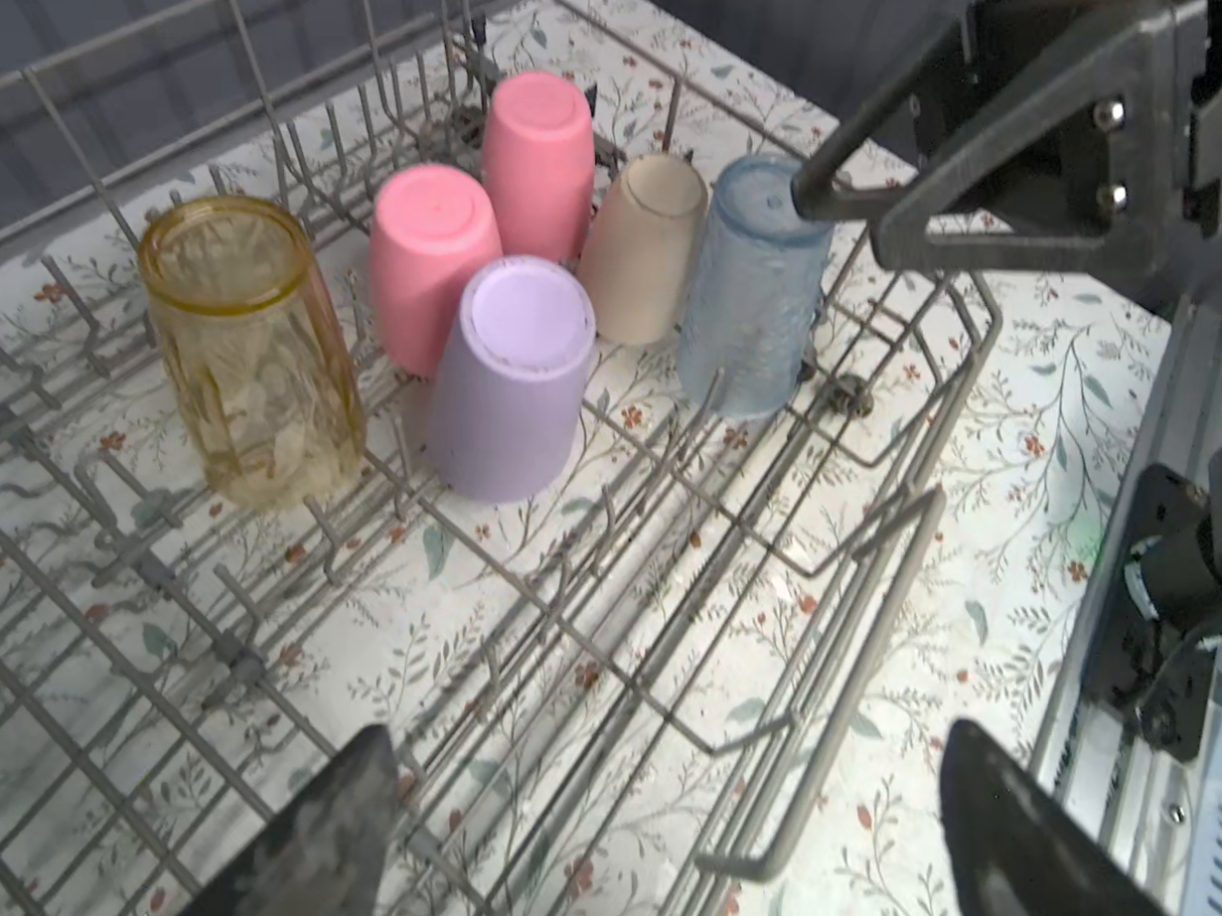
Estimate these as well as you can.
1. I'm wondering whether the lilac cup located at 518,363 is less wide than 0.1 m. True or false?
true
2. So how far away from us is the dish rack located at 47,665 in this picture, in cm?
34.1 cm
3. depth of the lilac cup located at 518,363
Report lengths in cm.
28.6 cm
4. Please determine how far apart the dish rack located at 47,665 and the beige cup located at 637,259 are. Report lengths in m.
0.366 m
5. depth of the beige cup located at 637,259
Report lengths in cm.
39.7 cm
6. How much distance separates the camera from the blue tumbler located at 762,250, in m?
0.336 m
